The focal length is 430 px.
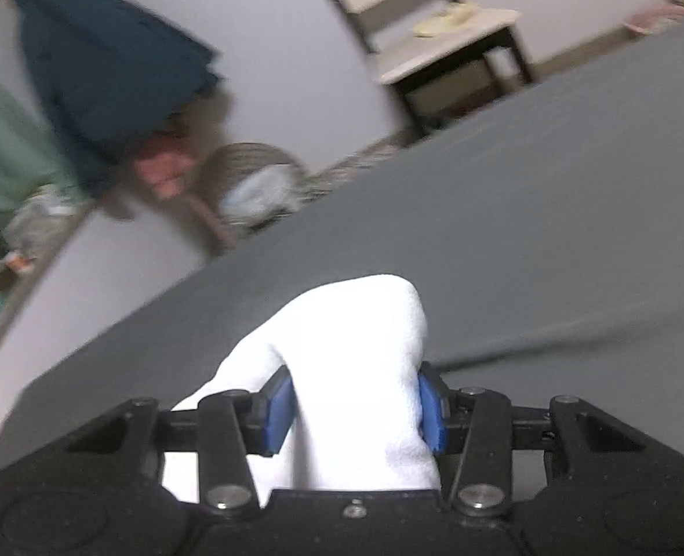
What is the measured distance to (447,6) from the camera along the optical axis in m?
1.224

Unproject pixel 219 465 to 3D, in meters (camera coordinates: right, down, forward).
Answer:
(-0.020, 0.030, 0.064)

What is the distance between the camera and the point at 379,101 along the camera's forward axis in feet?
4.873

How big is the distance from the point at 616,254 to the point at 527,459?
0.155 metres

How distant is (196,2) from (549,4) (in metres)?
1.269

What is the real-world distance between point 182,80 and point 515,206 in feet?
3.862

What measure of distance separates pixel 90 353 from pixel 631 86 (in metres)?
0.846

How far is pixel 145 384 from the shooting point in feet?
1.496

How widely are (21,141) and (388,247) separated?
1.304 metres

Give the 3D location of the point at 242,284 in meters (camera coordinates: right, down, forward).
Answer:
(-0.114, 0.007, 0.487)

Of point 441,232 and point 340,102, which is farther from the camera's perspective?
point 340,102

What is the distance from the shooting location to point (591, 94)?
0.370 metres

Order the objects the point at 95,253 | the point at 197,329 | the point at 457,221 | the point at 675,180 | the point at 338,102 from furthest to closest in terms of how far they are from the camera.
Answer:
the point at 338,102 → the point at 95,253 → the point at 197,329 → the point at 457,221 → the point at 675,180

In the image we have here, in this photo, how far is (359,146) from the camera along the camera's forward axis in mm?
1595

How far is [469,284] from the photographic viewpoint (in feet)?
0.975

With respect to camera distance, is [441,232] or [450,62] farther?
[450,62]

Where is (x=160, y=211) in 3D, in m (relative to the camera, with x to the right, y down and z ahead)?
(-0.721, -0.259, 1.601)

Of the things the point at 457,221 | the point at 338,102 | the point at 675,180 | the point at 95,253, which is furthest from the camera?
the point at 338,102

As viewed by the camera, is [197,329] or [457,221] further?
[197,329]

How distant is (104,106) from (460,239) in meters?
1.185

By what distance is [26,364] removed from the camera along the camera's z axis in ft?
2.762

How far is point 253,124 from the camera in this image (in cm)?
152.8

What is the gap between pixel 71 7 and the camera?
0.923 m
